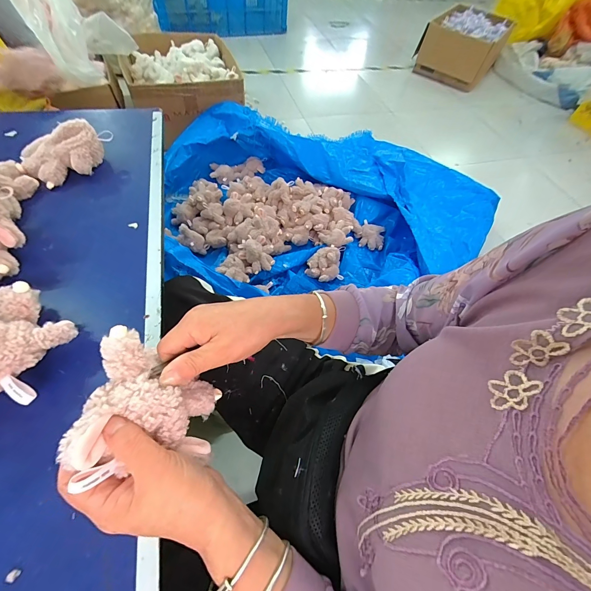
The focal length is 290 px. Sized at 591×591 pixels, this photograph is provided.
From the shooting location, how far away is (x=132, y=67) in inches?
54.14

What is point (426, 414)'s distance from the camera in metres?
0.24

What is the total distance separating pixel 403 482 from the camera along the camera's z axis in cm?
22.8

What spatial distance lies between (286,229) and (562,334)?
42.14 inches

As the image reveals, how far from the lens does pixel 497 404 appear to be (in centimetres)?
19.8

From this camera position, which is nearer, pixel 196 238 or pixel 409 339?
pixel 409 339

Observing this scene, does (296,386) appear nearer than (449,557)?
No

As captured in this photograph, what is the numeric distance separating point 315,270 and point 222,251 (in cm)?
36.5

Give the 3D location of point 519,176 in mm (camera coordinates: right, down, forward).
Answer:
(1182, -628, 1541)

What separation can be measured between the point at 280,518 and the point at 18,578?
227 millimetres

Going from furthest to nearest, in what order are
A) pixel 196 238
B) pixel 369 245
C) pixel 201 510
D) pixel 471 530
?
pixel 369 245, pixel 196 238, pixel 201 510, pixel 471 530

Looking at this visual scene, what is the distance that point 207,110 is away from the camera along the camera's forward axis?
4.241 ft

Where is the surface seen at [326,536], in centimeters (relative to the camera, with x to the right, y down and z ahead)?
(3.1, 23.6, 28.7)

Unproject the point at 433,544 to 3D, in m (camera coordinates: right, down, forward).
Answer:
(0.091, 0.164, 0.192)

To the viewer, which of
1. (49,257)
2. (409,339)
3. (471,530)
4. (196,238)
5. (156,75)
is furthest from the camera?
(156,75)

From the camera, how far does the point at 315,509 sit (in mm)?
291

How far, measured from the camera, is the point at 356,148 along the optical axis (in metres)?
1.35

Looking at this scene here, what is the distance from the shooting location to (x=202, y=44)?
144.0 cm

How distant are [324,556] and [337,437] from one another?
10.7cm

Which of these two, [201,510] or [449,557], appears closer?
[449,557]

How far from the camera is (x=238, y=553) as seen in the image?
232 mm

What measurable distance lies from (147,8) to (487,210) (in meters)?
1.94

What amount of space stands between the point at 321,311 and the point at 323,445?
0.498ft
